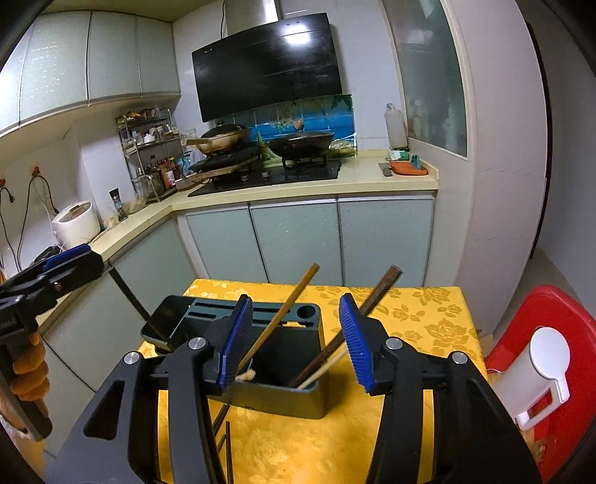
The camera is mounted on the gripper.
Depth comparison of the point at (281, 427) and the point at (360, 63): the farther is the point at (360, 63).
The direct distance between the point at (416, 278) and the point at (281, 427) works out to 902 millimetres.
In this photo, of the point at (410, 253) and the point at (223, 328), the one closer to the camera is the point at (223, 328).
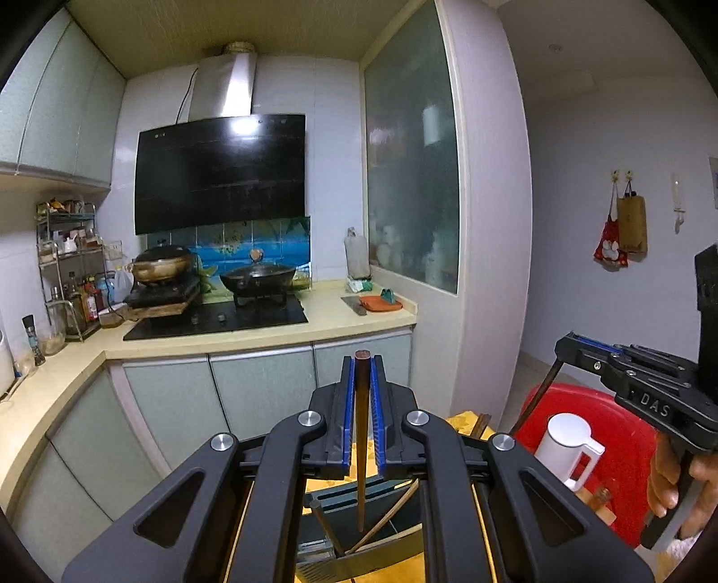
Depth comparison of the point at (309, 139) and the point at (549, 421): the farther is the point at (309, 139).
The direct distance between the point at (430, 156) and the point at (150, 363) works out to 1185 millimetres.
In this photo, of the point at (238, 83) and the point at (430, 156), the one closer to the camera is the point at (430, 156).
